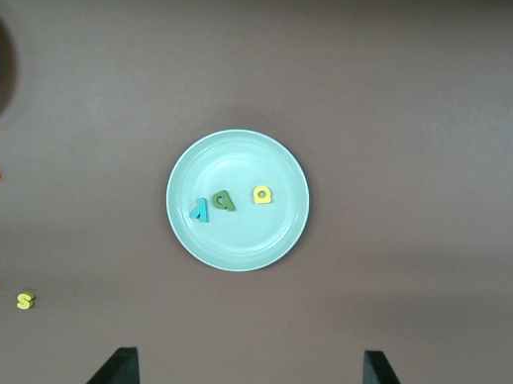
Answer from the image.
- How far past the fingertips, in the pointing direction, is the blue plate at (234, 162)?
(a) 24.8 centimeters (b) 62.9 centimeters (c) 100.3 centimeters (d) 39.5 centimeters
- (d) 39.5 centimeters
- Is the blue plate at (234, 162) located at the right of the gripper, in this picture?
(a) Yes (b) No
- (b) No
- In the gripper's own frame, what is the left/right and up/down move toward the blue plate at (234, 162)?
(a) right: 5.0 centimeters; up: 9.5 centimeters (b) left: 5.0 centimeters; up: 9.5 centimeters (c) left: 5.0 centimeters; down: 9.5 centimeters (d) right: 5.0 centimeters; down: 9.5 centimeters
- (b) left: 5.0 centimeters; up: 9.5 centimeters
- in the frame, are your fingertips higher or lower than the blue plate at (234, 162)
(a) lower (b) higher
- (a) lower
